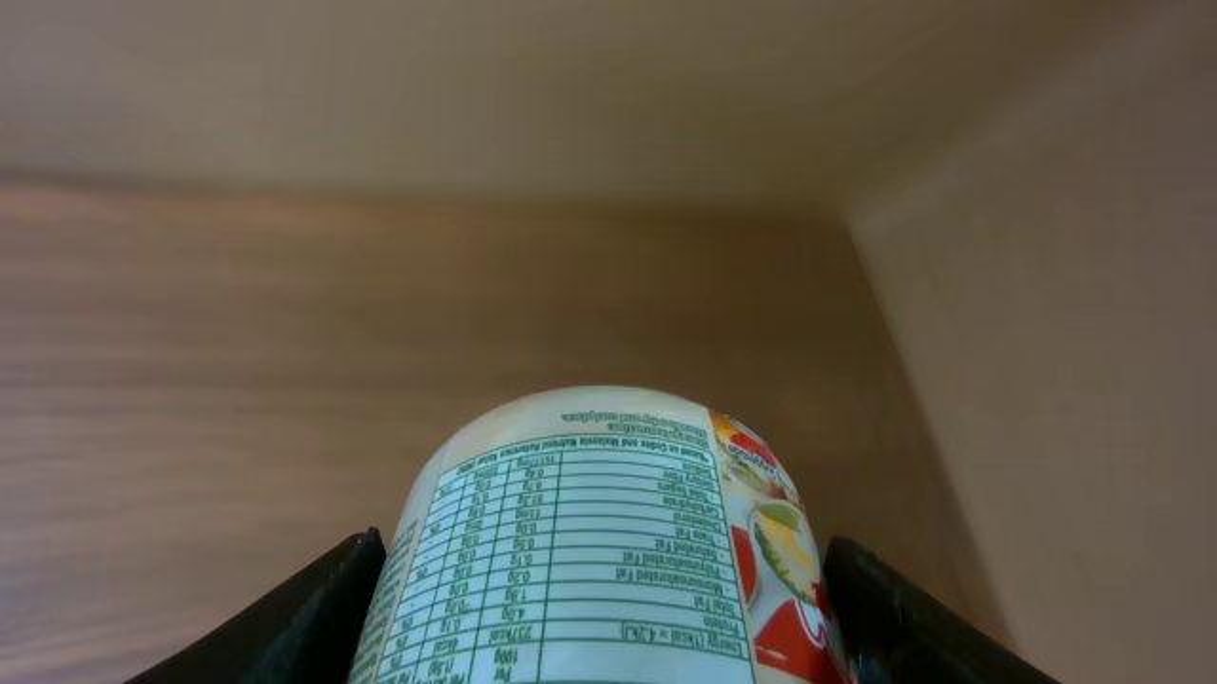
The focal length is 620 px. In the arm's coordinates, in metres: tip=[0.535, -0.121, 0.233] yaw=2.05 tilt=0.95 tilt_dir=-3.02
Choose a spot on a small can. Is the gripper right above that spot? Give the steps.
Small can: pixel (605, 557)
Spot straight below the gripper: (601, 565)
Gap right in the image: about -0.011 m
Gap up in the image: about -0.002 m
Image right, in the arm's axes = (cos(yaw), sin(yaw)) = (cos(2.05), sin(2.05)) = (-0.461, 0.887)
Image up, in the arm's axes = (-sin(yaw), cos(yaw)) = (-0.887, -0.461)
Move = gap right * image right + gap up * image up = -0.011 * (-0.461, 0.887) + (-0.002) * (-0.887, -0.461) = (0.007, -0.009) m
Goal = tip + move = (0.535, -0.121) + (0.007, -0.009) = (0.542, -0.130) m
Length of the move = sqrt(0.007^2 + (-0.009)^2) = 0.011 m
Lined up (within 0.02 m)? 0.011 < 0.02, so yes
